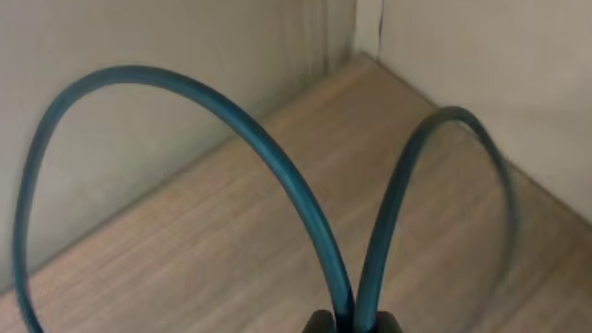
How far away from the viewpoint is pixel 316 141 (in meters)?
0.440

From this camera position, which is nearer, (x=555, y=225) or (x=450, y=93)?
(x=555, y=225)

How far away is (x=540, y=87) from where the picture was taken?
1.106 feet

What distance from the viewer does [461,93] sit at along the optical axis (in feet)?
1.348

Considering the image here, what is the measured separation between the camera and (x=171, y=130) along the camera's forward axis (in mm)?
413

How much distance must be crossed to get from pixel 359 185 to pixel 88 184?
20.7 centimetres

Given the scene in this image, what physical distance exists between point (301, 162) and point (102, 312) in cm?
18.5

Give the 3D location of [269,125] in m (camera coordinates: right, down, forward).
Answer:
(-0.022, -0.037, 0.453)

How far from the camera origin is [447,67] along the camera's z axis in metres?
0.407

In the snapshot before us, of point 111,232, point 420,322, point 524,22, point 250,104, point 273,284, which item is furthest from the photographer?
point 250,104

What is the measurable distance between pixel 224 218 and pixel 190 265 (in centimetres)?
4.4

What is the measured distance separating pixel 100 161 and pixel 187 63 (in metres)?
0.096

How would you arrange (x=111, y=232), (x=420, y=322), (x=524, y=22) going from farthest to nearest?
(x=111, y=232)
(x=420, y=322)
(x=524, y=22)

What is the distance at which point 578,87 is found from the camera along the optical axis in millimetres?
310

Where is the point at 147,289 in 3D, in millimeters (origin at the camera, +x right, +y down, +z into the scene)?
(-106, 89, 381)

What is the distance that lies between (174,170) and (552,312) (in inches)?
12.50

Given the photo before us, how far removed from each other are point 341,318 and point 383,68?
41.9cm

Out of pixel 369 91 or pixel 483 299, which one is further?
pixel 369 91

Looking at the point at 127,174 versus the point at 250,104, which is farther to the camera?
the point at 250,104

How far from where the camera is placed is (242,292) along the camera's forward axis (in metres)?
0.373

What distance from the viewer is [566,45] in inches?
11.82

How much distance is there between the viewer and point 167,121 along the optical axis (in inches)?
15.83

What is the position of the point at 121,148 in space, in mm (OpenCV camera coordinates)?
(-129, -14, 391)
